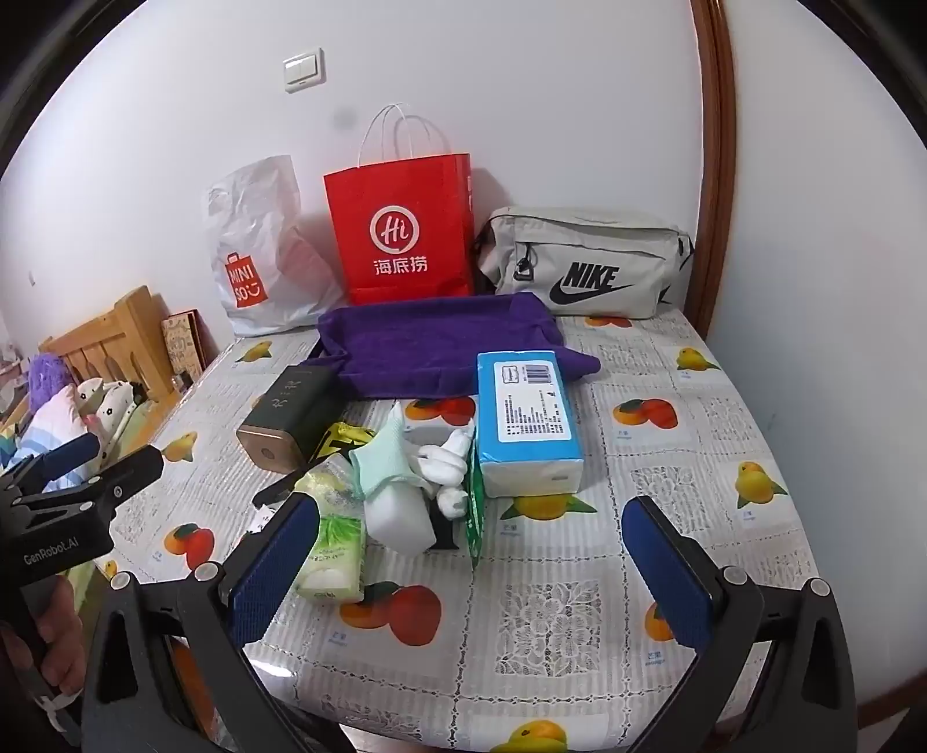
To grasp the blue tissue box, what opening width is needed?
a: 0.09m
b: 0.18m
a: 0.09m
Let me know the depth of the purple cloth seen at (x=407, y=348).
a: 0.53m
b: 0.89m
a: 0.53m
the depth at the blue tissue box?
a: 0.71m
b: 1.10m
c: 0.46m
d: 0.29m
d: 0.29m
